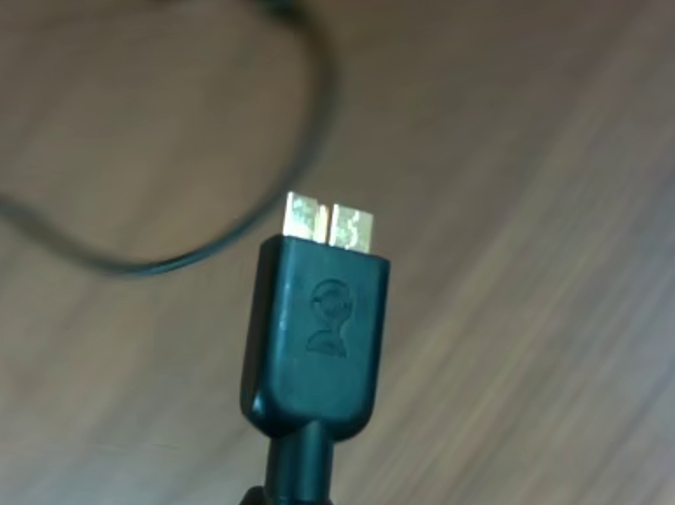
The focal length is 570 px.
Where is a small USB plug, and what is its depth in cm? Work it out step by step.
Pixel: (315, 336)
Opposite edges: (253, 311), (381, 329)
Size in the image = √((381 − 253)² + (329 − 311)²) = 129 px
Real size ≈ 1.8 cm
Distance from the camera = focal length × real size ÷ size in the image = 570 × 1.8 ÷ 129 = 8.0 cm
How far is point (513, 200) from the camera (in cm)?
25.6
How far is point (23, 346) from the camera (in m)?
0.317
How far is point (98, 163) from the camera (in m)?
0.322
